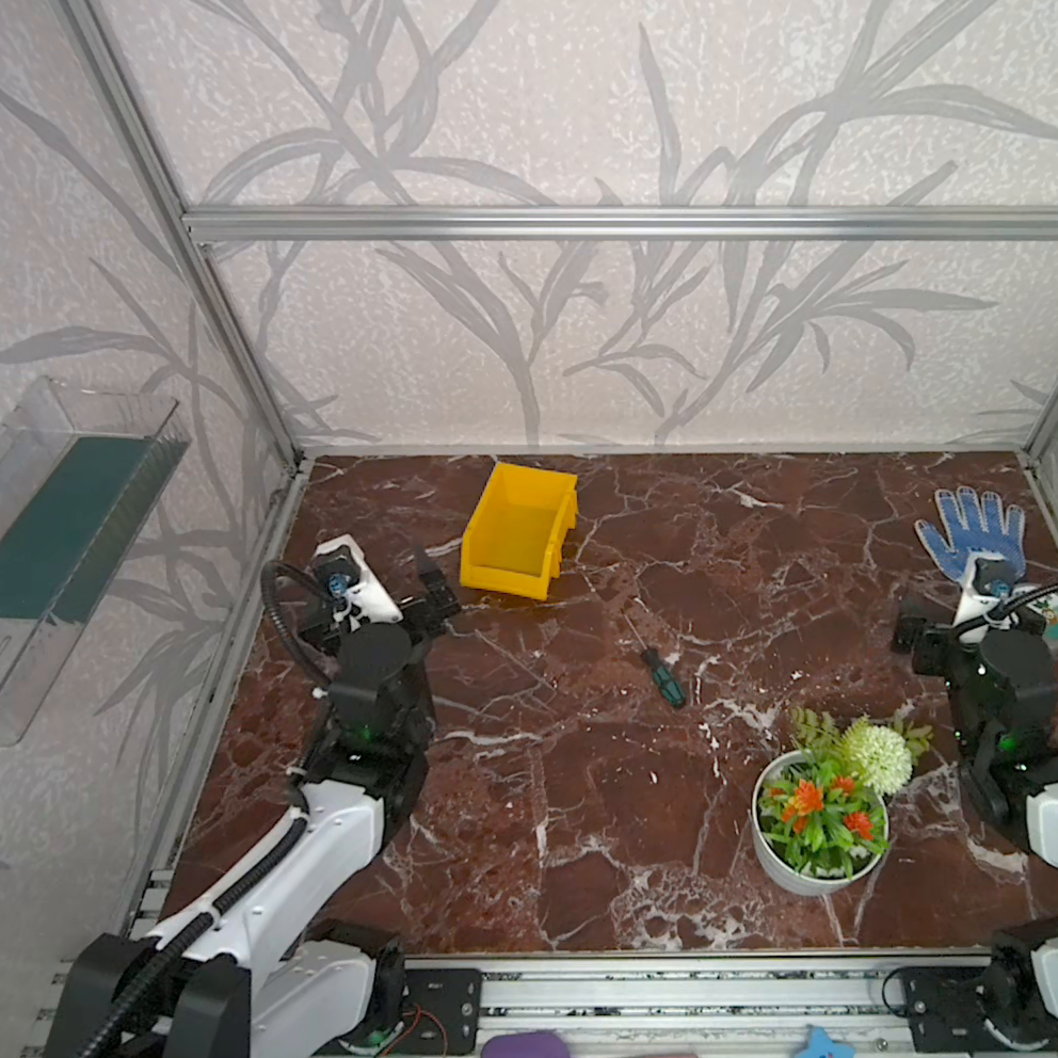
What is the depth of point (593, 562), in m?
1.104
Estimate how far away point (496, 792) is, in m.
0.894
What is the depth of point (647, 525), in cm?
115.0
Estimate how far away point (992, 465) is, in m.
1.225
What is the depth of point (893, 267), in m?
1.045
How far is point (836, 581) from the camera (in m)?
1.084
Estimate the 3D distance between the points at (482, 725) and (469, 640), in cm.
12.5
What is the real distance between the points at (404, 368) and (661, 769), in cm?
68.0
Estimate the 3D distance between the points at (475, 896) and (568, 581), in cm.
41.4
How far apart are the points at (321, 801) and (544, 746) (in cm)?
37.7
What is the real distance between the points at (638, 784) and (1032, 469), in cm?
83.2
